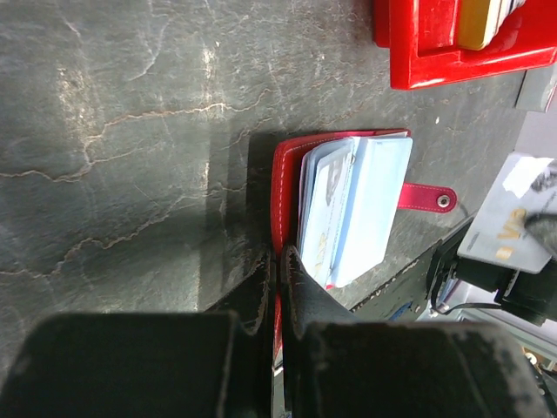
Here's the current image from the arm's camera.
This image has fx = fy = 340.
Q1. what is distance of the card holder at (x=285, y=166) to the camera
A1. Estimated at 0.134 meters.

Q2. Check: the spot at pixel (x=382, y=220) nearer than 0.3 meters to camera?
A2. Yes.

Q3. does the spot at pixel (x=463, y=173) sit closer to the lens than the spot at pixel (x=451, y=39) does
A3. No.

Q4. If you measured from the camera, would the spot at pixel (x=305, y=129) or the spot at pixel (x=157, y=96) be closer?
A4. The nearer one is the spot at pixel (x=157, y=96).

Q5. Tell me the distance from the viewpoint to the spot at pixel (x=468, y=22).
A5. Around 0.138 meters.

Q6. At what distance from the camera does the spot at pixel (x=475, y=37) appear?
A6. Somewhere near 0.140 meters.

